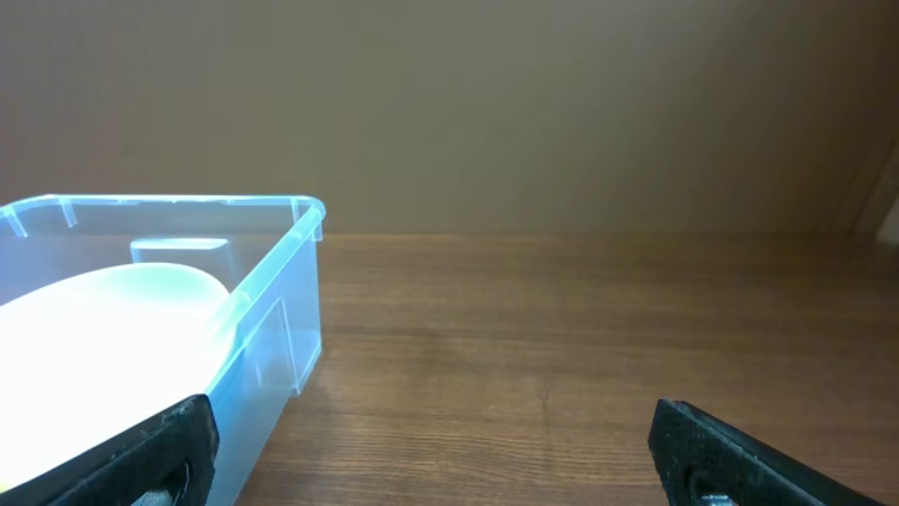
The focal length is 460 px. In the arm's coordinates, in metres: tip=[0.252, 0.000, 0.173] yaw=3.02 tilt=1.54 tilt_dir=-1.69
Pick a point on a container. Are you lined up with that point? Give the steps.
Container: at (274, 294)
Going straight down, the gripper lands: below the image
Gap right in the image ≈ -0.110 m
Gap up in the image ≈ 0.171 m
Image right, in the arm's axes = (cos(yaw), sin(yaw)) = (cos(3.02), sin(3.02)) = (-0.993, 0.121)
Image up, in the arm's axes = (-sin(yaw), cos(yaw)) = (-0.121, -0.993)
Move = gap right × image right + gap up × image up = -0.110 × (-0.993, 0.121) + 0.171 × (-0.121, -0.993) = (0.089, -0.183) m
New position = tip + move = (0.252, 0.000) + (0.089, -0.183) = (0.341, -0.183) m
Length of the move = √(0.089² + (-0.183)²) = 0.203 m
Lined up (within 0.02 m)? 0.203 ≥ 0.02, so no
